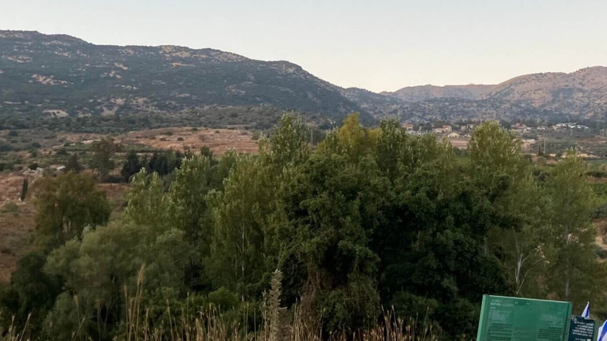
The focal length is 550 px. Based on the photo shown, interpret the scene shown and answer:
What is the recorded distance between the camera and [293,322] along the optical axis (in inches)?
290

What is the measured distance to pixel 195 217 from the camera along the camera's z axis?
2966cm

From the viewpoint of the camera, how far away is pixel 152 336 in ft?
18.9

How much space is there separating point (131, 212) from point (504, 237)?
17.3 meters

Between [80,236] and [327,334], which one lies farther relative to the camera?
[80,236]

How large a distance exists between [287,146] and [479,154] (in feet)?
28.6

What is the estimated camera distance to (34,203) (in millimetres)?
33079

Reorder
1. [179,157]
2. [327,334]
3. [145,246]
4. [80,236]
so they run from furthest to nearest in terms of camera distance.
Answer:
[179,157]
[80,236]
[145,246]
[327,334]

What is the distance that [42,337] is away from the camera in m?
22.5

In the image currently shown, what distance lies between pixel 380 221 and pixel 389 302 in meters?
2.38

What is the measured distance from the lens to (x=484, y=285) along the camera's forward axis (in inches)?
659

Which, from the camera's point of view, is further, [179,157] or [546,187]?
[179,157]

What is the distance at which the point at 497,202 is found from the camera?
63.5 feet

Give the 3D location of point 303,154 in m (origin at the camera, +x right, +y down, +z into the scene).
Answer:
(0.12, -0.73, 25.12)

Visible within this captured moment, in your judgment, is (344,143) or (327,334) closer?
(327,334)

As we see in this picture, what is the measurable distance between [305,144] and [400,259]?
32.9ft

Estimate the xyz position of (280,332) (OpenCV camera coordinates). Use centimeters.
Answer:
(-10, 85, 304)

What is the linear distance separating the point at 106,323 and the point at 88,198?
12.4 m

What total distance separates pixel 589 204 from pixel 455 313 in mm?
12220

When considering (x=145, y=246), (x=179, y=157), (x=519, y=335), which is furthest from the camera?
(x=179, y=157)

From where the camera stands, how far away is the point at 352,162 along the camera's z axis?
21938mm

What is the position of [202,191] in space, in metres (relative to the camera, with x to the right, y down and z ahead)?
(-5.13, 1.06, 30.19)

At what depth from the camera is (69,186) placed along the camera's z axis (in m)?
33.0
